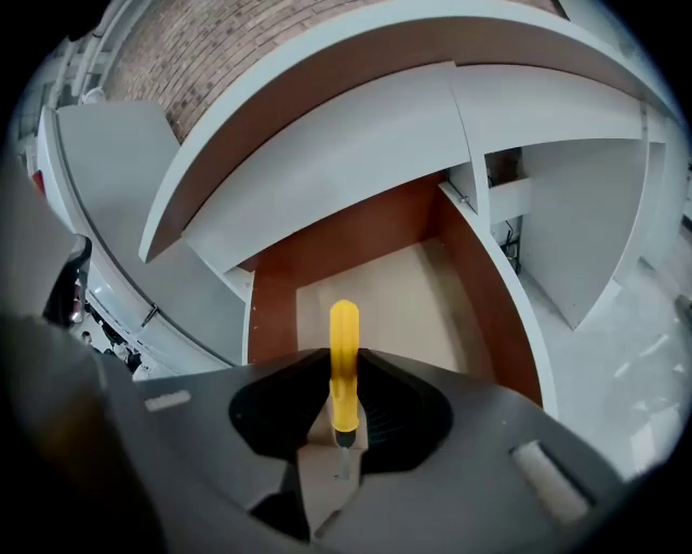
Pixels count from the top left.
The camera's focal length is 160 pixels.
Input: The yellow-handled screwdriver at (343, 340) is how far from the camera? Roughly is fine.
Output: 106 mm
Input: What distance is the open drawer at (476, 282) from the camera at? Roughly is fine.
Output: 140 mm
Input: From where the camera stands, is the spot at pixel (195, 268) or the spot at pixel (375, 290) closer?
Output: the spot at pixel (375, 290)
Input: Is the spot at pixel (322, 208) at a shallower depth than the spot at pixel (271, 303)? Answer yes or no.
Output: yes
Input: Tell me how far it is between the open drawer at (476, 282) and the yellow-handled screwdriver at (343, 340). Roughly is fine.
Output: 143 mm
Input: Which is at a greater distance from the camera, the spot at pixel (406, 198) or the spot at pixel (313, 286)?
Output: the spot at pixel (313, 286)
